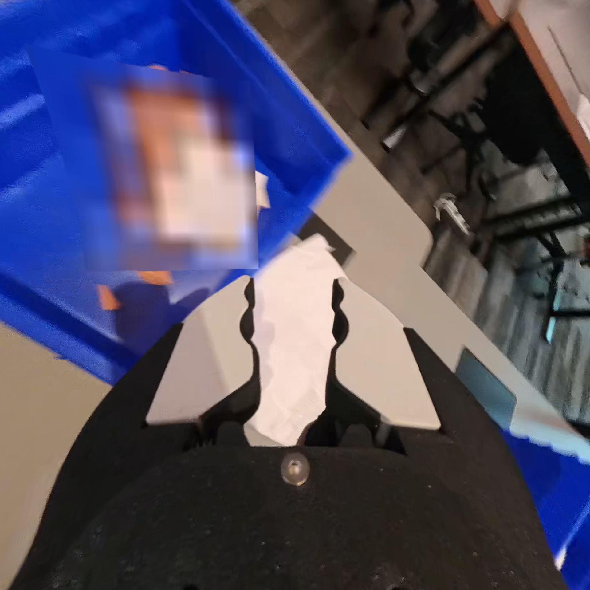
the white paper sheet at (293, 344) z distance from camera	299 millimeters
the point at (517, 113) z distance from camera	1310 millimeters
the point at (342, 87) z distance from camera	1474 millimeters
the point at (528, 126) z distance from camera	1332 millimeters
